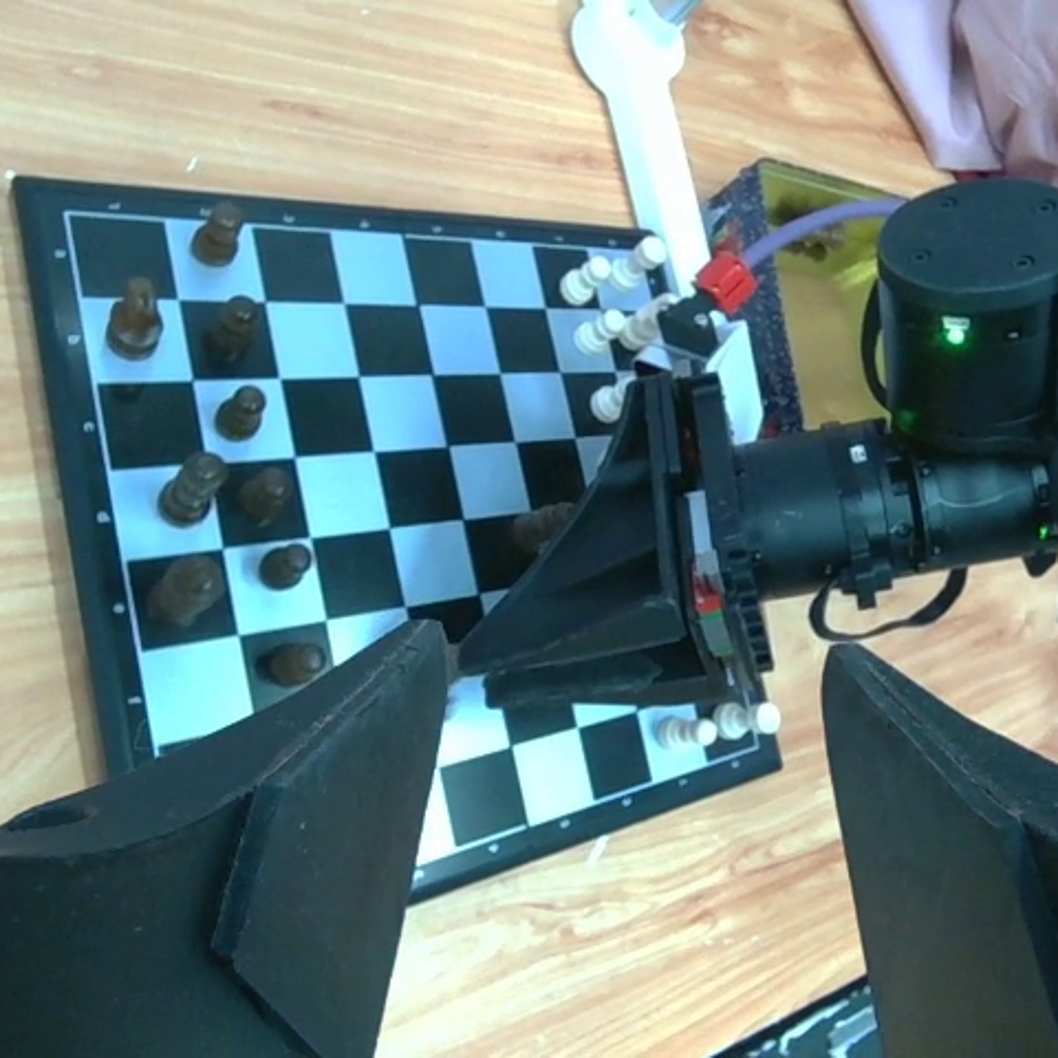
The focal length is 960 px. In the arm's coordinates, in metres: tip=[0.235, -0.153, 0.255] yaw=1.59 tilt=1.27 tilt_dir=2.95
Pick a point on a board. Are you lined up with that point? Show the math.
Board: at (415, 364)
Going straight down, the gripper lands at: (261, 770)
Gap right in the image ≈ 0.034 m
Gap up in the image ≈ 0.166 m
Image right, in the arm's axes = (cos(yaw), sin(yaw)) = (cos(1.59), sin(1.59)) = (-0.019, 1.000)
Image up, in the arm's axes = (-sin(yaw), cos(yaw)) = (-1.000, -0.019)
Move = gap right × image right + gap up × image up = 0.034 × (-0.019, 1.000) + 0.166 × (-1.000, -0.019) = (-0.167, 0.031) m
Target = tip + move = (0.235, -0.153) + (-0.167, 0.031) = (0.068, -0.122) m
Distance to move = √((-0.167)² + 0.031²) = 0.170 m
Lined up (within 0.02 m)? 0.170 ≥ 0.02, so no
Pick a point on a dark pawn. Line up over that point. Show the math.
Dark pawn: at (195, 486)
Going straight down, the gripper lands at: (261, 770)
Gap right in the image ≈ -0.044 m
Gap up in the image ≈ 0.082 m
Image right, in the arm's axes = (cos(yaw), sin(yaw)) = (cos(1.59), sin(1.59)) = (-0.019, 1.000)
Image up, in the arm's axes = (-sin(yaw), cos(yaw)) = (-1.000, -0.019)
Move = gap right × image right + gap up × image up = -0.044 × (-0.019, 1.000) + 0.082 × (-1.000, -0.019) = (-0.081, -0.046) m
Target = tip + move = (0.235, -0.153) + (-0.081, -0.046) = (0.154, -0.199) m
Distance to move = √((-0.081)² + (-0.046)²) = 0.093 m
Lined up before moving (within 0.02 m)? 0.093 ≥ 0.02, so no
